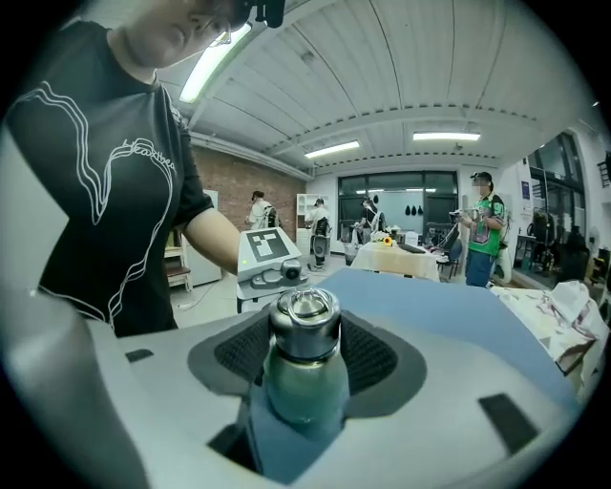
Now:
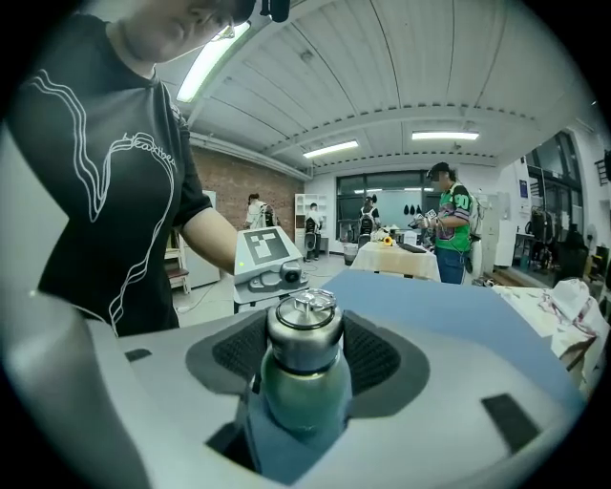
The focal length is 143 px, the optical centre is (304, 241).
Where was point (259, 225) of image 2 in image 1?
[261, 227]
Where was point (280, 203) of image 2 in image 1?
[281, 203]
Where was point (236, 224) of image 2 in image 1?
[238, 224]
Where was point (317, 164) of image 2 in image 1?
[319, 164]
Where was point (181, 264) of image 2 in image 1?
[183, 262]
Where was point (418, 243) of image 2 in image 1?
[420, 243]
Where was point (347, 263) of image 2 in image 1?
[348, 263]
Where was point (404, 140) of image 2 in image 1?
[405, 141]
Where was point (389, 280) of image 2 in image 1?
[389, 279]
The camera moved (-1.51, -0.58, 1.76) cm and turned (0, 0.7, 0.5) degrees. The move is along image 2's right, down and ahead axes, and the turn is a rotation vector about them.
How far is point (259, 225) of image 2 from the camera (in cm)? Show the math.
In image 1: (261, 227)
Lens distortion: small
Without the rotation = (261, 227) rotated by (0, -0.7, -0.5) degrees = (259, 227)
Disparity in y = 227 − 225 = 2 px, too small to triangulate
Depth by eye ≈ 250.2 cm
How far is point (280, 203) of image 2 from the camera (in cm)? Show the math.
In image 1: (281, 203)
Lens distortion: small
Without the rotation = (281, 203) rotated by (0, -0.7, -0.5) degrees = (279, 203)
Disparity in x = 279 − 280 = -1 px, too small to triangulate
Depth by eye ≈ 406.9 cm
